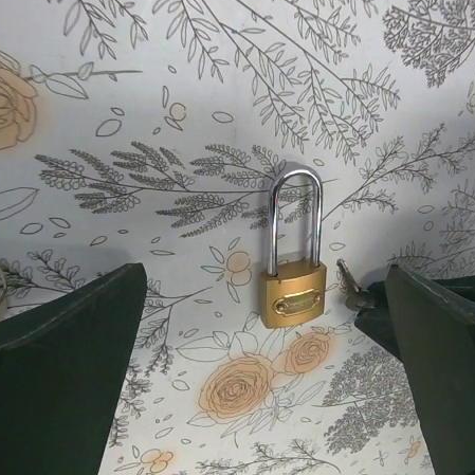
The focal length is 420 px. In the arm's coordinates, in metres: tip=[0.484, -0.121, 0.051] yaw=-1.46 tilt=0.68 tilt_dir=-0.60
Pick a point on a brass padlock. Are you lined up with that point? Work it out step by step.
Brass padlock: pixel (293, 287)
Going straight down, the gripper lands at: (234, 244)
Gap right in the picture ≈ 0.022 m
Gap up in the picture ≈ -0.020 m
Picture right, in the arm's axes = (cos(yaw), sin(yaw)) = (cos(-1.46), sin(-1.46)) = (0.111, -0.994)
Picture up, in the arm's axes = (-sin(yaw), cos(yaw)) = (0.994, 0.111)
Move = gap right × picture right + gap up × picture up = 0.022 × (0.111, -0.994) + (-0.020) × (0.994, 0.111) = (-0.017, -0.024) m
Target = tip + move = (0.484, -0.121) + (-0.017, -0.024) = (0.467, -0.145) m
Distance to move = √((-0.017)² + (-0.024)²) = 0.029 m
Lined up (within 0.02 m)? 0.029 ≥ 0.02, so no
